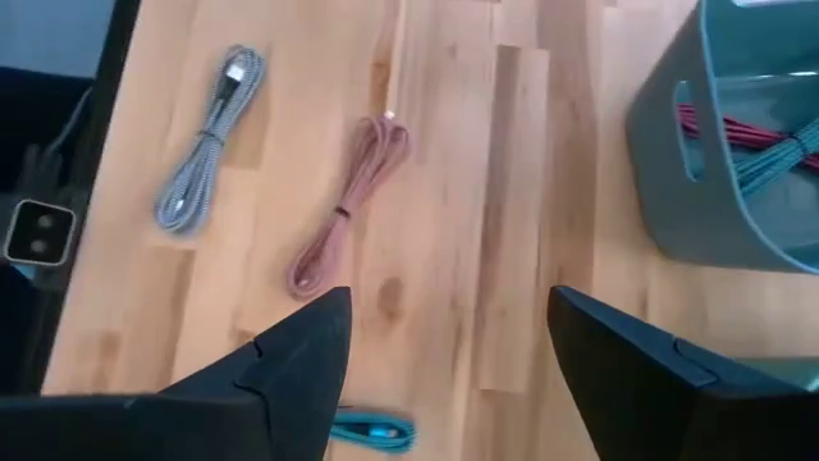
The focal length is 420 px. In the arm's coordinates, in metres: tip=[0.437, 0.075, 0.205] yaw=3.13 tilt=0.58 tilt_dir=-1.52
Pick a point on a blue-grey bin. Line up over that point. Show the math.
Blue-grey bin: at (737, 65)
Going straight down, the gripper lands at: (444, 316)
Offset right in the image ≈ 0.238 m
Offset up in the image ≈ 0.196 m
Image right, in the arm's axes = (cos(yaw), sin(yaw)) = (cos(3.13), sin(3.13)) = (-1.000, 0.012)
Image up, in the arm's axes = (-sin(yaw), cos(yaw)) = (-0.012, -1.000)
Move = offset right × image right + offset up × image up = 0.238 × (-1.000, 0.012) + 0.196 × (-0.012, -1.000) = (-0.240, -0.193) m
New position = tip + move = (0.437, 0.075) + (-0.240, -0.193) = (0.197, -0.118) m
Distance to move = √((-0.240)² + (-0.193)²) = 0.308 m
Lined up before moving (within 0.02 m)? 0.308 ≥ 0.02, so no
